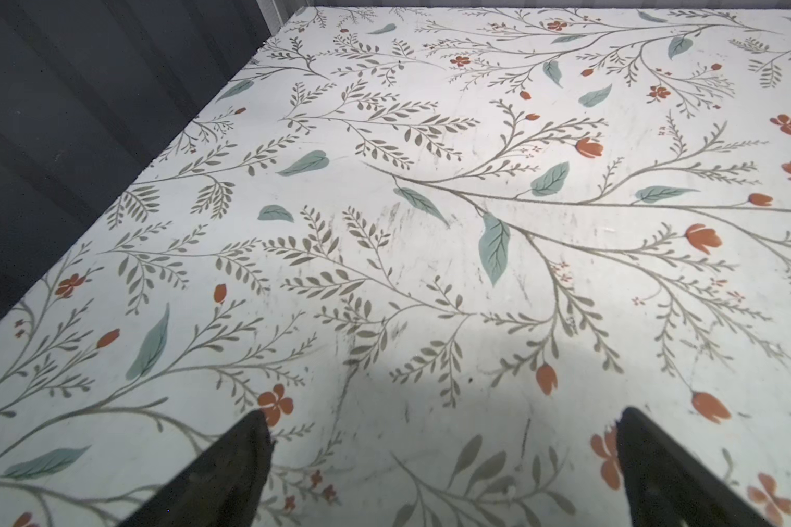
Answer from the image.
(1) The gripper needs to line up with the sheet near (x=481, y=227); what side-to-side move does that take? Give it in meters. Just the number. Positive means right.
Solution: +0.022
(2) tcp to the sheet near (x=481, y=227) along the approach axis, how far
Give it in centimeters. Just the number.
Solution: 10.1
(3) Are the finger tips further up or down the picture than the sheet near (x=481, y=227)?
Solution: down
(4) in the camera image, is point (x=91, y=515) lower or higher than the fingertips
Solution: lower
